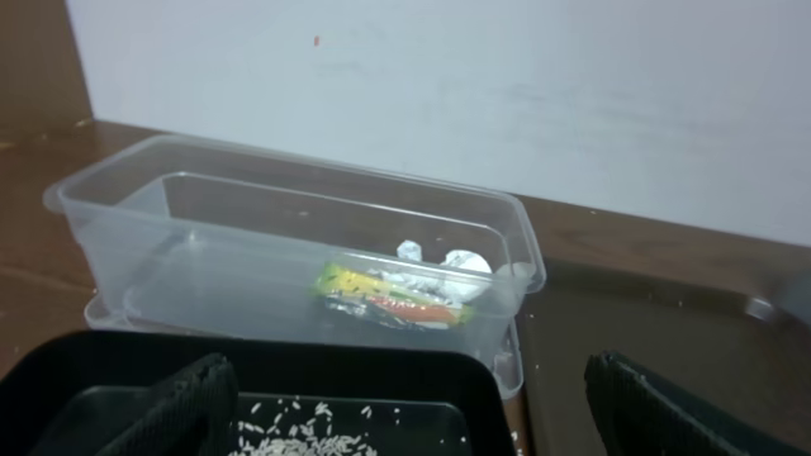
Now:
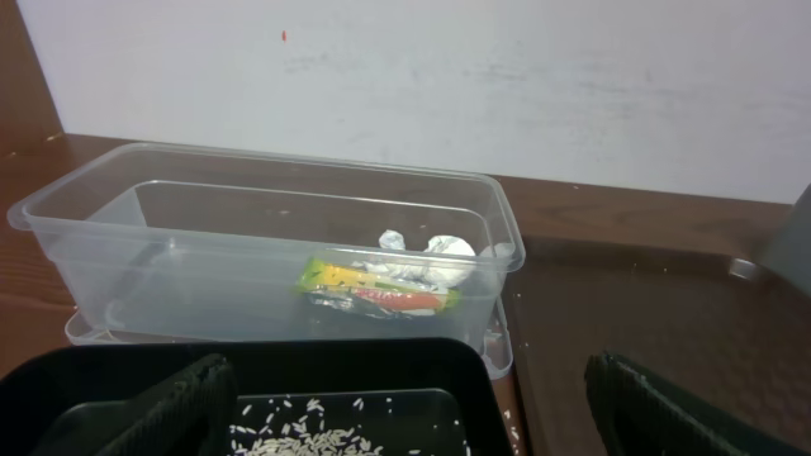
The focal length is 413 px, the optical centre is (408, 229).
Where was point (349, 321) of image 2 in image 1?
[361, 327]
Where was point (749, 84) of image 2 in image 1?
[777, 122]
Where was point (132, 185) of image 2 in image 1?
[160, 175]
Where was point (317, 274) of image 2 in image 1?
[333, 278]
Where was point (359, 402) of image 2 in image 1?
[367, 410]
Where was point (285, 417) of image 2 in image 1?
[293, 418]
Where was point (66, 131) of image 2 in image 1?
[96, 117]
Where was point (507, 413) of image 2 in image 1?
[514, 435]
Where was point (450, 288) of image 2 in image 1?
[464, 303]
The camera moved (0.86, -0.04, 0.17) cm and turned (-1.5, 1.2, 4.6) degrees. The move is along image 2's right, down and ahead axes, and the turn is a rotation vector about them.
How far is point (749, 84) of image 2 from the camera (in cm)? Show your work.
In image 1: (777, 122)
Lens distortion: small
With the camera's turn undone = (777, 122) rotated by (1.5, -1.2, -4.6) degrees = (755, 84)
Disparity in x = 755 - 749 = 6 px, too small to triangulate
Depth by eye ≈ 53.5 cm
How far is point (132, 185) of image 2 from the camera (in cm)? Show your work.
In image 1: (160, 175)
Lens distortion: small
With the camera's turn undone = (160, 175) rotated by (1.5, -1.2, -4.6) degrees = (143, 184)
Disparity in x = 143 - 132 = 11 px
Pixels from centre = 143 - 408 = -265 px
Depth = (focal length * move right - pixels from centre * move ahead) / disparity = (413 * 0.86 - (-265) * 0.17) / 11 = (355.18 - (-45.05)) / 11 = 400.23 / 11 = 36.4 cm
